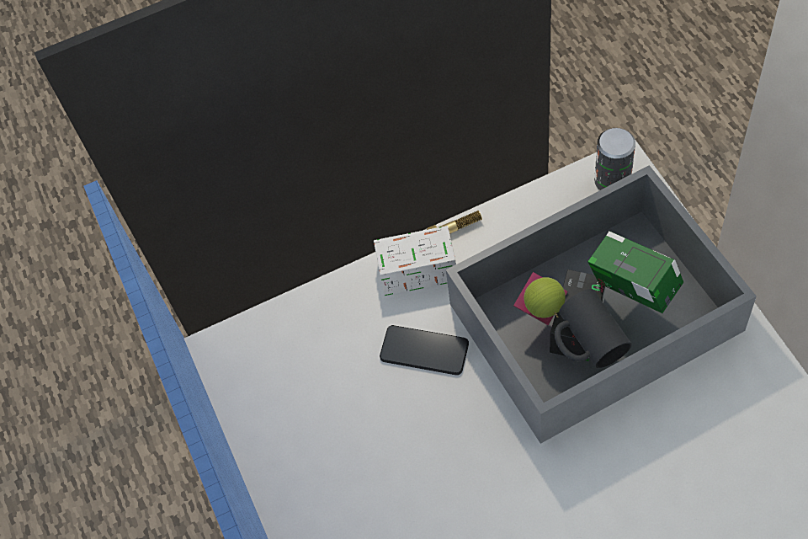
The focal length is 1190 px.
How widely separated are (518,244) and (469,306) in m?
0.146

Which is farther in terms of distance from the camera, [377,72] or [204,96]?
[377,72]

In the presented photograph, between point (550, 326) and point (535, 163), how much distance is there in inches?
33.13

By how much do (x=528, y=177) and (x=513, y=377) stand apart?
40.74 inches

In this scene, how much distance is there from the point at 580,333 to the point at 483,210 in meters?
0.377

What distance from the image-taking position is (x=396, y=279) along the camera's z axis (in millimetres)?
2053

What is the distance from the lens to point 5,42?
3.592 m

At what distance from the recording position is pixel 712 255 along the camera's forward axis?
194.0 centimetres

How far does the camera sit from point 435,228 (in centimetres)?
206.8

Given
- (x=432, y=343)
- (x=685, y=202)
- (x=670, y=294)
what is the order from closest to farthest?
(x=670, y=294), (x=432, y=343), (x=685, y=202)

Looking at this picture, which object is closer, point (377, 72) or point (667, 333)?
point (667, 333)

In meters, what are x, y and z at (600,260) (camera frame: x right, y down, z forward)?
(0.317, -0.014, 1.915)

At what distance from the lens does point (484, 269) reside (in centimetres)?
200.5

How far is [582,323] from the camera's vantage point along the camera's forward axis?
1.881m

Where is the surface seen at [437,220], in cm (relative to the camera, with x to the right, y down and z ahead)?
(7.8, -11.6, 280.2)

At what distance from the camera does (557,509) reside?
1.872 meters

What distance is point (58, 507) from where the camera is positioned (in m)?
2.817
